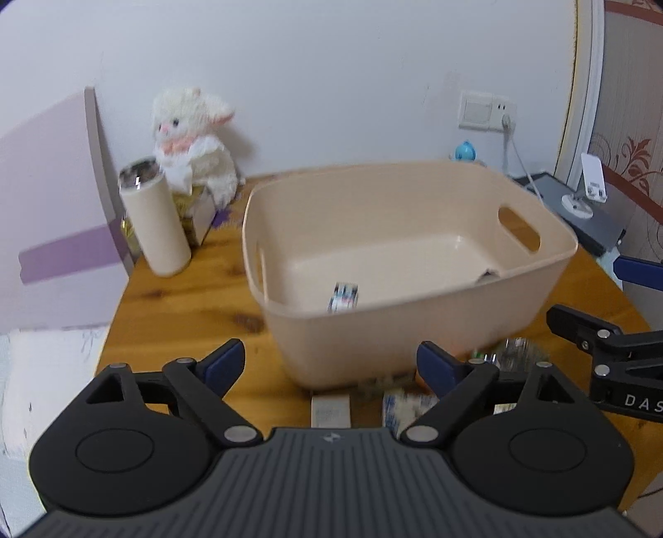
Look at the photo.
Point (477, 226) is 37 mm above the tabletop.
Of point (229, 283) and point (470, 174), point (229, 283) is lower.
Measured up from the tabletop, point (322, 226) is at 50 mm.
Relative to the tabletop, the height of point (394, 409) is 23 mm.
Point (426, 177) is 99 mm above the tabletop.
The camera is 254 mm above the tabletop.
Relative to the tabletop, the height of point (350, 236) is 28 mm.
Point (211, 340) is 0 mm above the tabletop.
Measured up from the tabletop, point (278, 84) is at 191 mm.
